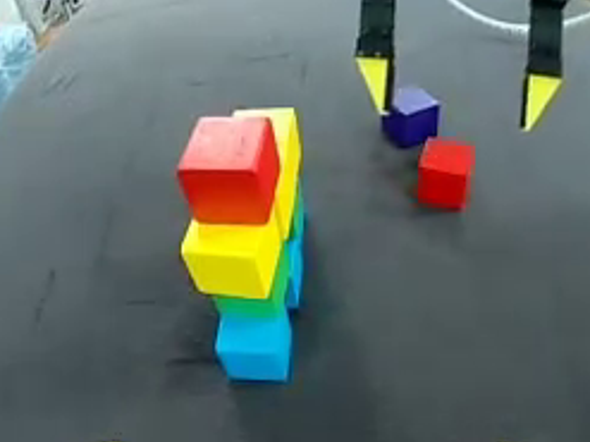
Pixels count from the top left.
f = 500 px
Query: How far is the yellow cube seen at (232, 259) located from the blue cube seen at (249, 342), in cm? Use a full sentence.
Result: The direct distance between the yellow cube seen at (232, 259) and the blue cube seen at (249, 342) works out to 5.7 centimetres.
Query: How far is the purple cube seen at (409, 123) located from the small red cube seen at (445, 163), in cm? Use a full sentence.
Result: The direct distance between the purple cube seen at (409, 123) and the small red cube seen at (445, 163) works out to 5.4 centimetres.
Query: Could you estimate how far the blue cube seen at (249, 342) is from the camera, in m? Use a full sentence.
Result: The estimated depth of the blue cube seen at (249, 342) from the camera is 0.230 metres.
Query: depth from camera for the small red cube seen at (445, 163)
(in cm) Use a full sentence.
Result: The camera sees the small red cube seen at (445, 163) at a depth of 29.0 centimetres.
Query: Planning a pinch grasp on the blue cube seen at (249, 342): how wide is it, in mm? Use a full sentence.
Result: The real-world width of the blue cube seen at (249, 342) is close to 35 millimetres.
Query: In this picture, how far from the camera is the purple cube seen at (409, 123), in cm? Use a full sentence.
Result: The estimated depth of the purple cube seen at (409, 123) from the camera is 32.8 centimetres.
